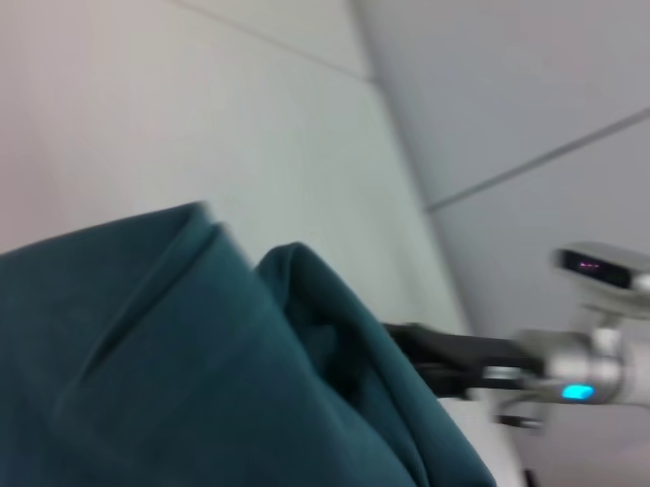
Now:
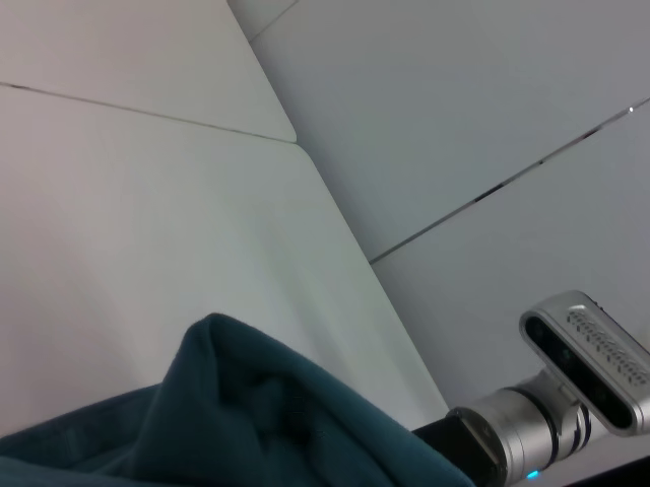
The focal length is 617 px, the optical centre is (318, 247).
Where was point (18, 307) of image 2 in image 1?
[59, 186]
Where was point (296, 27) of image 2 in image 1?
out of view
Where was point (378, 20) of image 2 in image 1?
out of view
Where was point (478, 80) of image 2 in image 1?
[542, 29]
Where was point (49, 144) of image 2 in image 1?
[100, 34]
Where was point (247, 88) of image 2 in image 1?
[301, 15]
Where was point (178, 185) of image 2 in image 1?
[223, 97]
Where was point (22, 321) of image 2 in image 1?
[62, 199]
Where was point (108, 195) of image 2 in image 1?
[154, 94]
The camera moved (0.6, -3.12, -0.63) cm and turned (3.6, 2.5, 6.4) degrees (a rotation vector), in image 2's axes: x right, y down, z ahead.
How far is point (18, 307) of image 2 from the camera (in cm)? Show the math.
Match in image 1: (59, 186)
Lens distortion: small
Corrected for the turn = (59, 186) rotated by (-3.6, -2.5, -6.4) degrees = (24, 255)
Parallax in y = 255 - 307 = -52 px
Pixels from centre = 255 - 247 = 8 px
Depth = (focal length * move down - pixels from centre * move ahead) / parallax = (617 * (-3.12) - 8 * (-0.63)) / (-52) = (-1925.04 - (-5.04)) / (-52) = -1920 / (-52) = 36.9 cm
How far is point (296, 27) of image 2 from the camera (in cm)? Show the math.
Match in image 1: out of view, so can't triangulate
Depth by eye: about 90.7 cm
